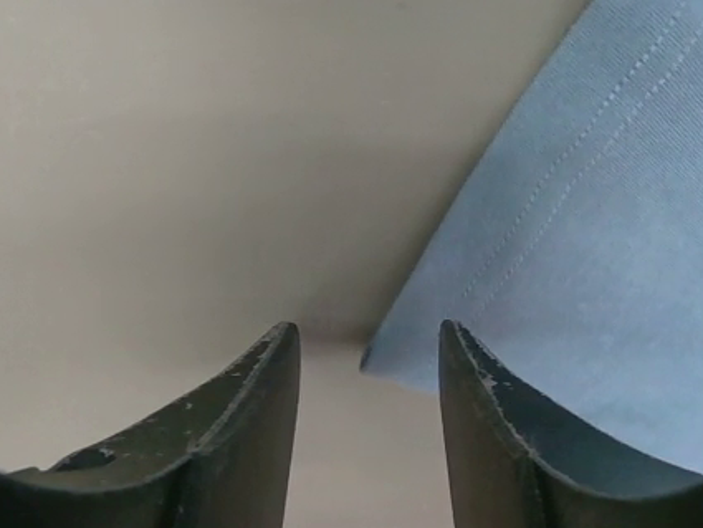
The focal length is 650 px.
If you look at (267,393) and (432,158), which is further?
(432,158)

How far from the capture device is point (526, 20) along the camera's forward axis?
123 millimetres

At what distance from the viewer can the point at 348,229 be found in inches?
5.64

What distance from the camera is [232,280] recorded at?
0.147 metres

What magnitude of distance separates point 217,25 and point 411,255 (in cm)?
6.4

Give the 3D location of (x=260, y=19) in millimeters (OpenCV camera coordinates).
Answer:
(-17, -45, 118)

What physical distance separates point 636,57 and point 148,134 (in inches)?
3.92

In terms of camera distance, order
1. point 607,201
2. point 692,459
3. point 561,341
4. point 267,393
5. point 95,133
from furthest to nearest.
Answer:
point 692,459
point 561,341
point 607,201
point 95,133
point 267,393

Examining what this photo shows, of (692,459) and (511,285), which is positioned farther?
(692,459)

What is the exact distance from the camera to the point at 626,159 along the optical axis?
141mm

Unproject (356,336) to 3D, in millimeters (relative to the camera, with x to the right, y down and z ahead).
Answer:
(1, 18, 159)

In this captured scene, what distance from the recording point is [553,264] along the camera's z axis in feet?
0.506

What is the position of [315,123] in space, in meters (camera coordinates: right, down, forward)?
(-0.007, -0.028, 0.130)

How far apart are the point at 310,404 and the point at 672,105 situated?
0.367ft

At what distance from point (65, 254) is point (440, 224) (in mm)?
81

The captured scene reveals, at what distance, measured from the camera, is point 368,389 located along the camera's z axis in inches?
6.65

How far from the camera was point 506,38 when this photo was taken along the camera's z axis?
0.125 m

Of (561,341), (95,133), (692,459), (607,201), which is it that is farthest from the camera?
(692,459)

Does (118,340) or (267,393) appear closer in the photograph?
(267,393)

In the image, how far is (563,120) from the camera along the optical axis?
13.5 centimetres

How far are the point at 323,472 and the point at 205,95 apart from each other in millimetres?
110

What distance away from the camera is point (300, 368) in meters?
0.156

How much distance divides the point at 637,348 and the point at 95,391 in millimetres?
140
